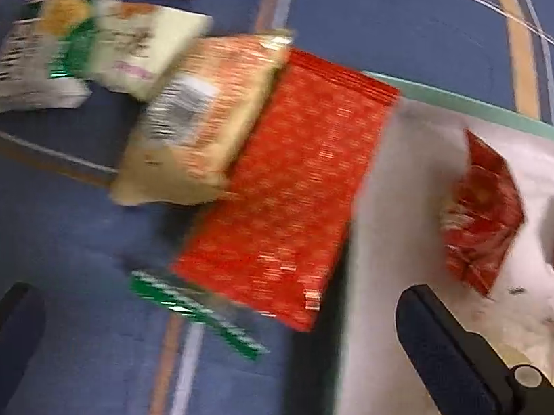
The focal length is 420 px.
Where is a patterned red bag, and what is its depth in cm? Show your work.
Location: (288, 191)
Endpoints: (237, 160), (352, 212)
Size in pixels = √((352 − 237)² + (212 − 160)²) = 126 px
Real size ≈ 5.5 cm
Depth = focal length × real size / size in pixels = 420 × 5.5 / 126 = 18.3 cm
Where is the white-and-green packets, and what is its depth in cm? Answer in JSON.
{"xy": [84, 56], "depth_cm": 20.3}
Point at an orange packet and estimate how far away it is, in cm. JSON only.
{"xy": [200, 124], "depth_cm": 17.9}
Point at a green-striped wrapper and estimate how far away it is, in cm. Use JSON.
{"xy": [193, 310], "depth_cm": 17.9}
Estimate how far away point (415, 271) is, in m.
0.20
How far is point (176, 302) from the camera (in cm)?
17.9
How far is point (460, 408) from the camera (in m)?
0.07
